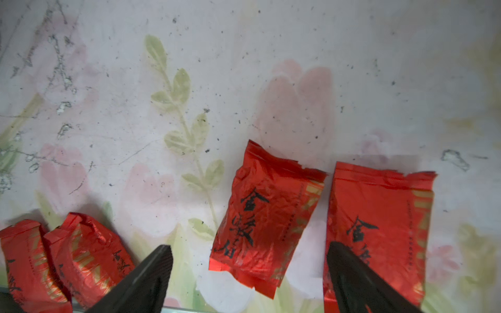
**Question:** To point the jaws dead-on at the red tea bag at pixel [263, 216], how much should they move horizontally and vertically in the tool frame? [centimeters]
**Answer:** 0.9 right / 0.5 up

